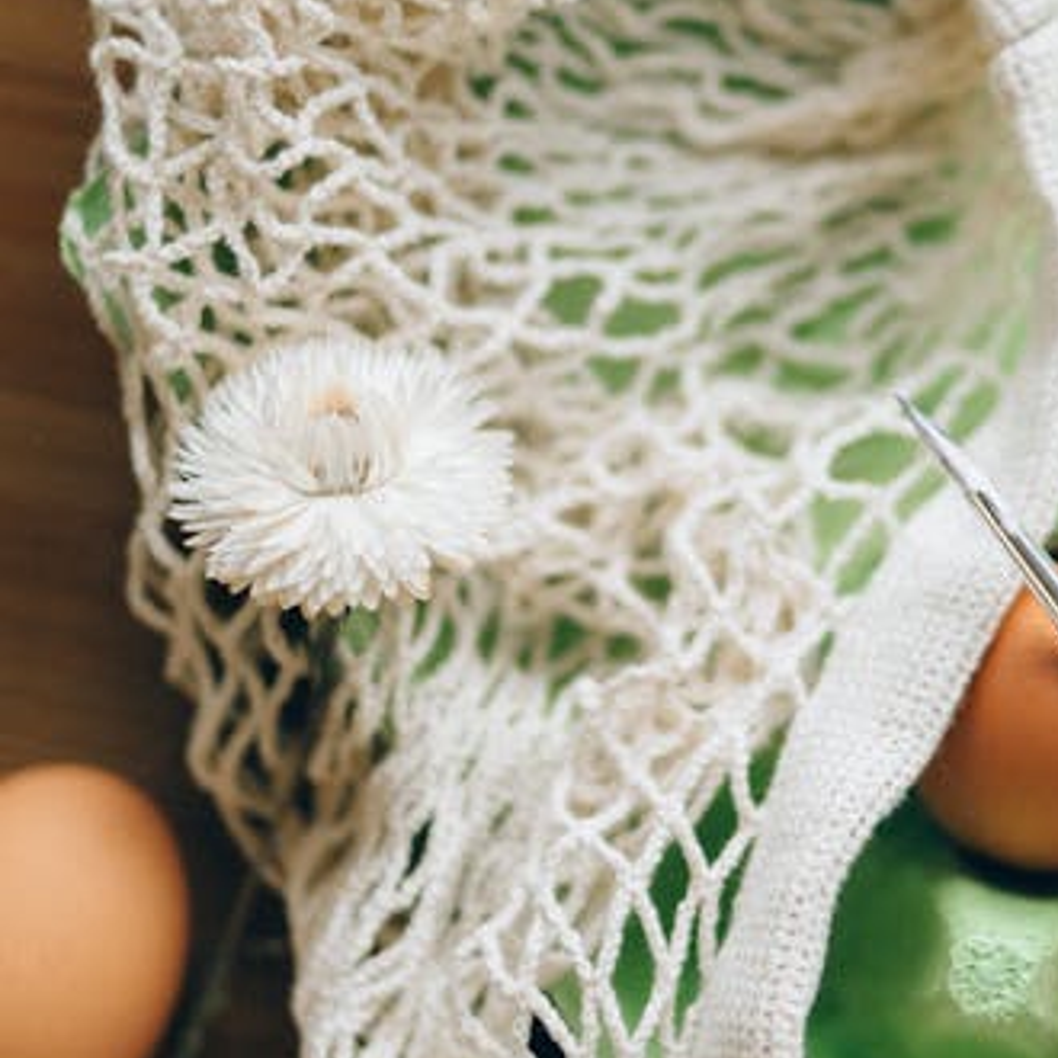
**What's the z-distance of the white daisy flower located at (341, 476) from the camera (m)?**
approx. 0.465 m

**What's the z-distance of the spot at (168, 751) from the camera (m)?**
approx. 0.560 m

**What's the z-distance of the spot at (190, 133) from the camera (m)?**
approx. 0.514 m

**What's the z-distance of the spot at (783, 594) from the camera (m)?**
approx. 0.516 m

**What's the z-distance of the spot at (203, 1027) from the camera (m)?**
approx. 0.555 m

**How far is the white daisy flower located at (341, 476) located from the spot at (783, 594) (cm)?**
approx. 7.7 cm

